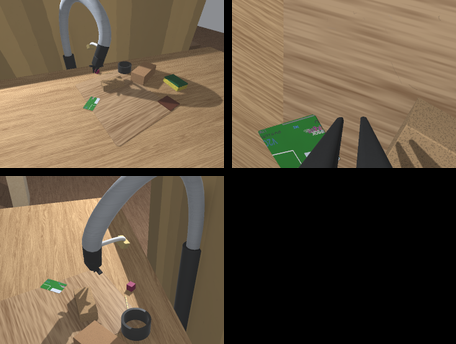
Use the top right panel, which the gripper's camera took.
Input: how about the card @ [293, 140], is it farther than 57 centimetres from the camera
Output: no
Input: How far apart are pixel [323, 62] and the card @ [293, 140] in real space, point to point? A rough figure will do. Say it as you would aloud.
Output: ten centimetres
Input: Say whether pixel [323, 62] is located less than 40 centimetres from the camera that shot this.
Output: yes
